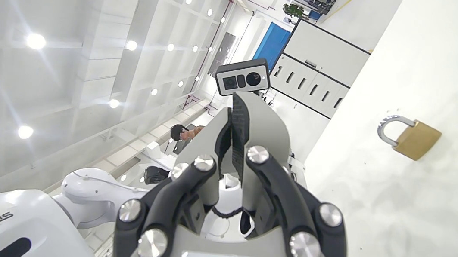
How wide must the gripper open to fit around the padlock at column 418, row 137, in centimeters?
4.1 centimeters wide.

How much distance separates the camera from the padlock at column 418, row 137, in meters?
About 0.232 meters.

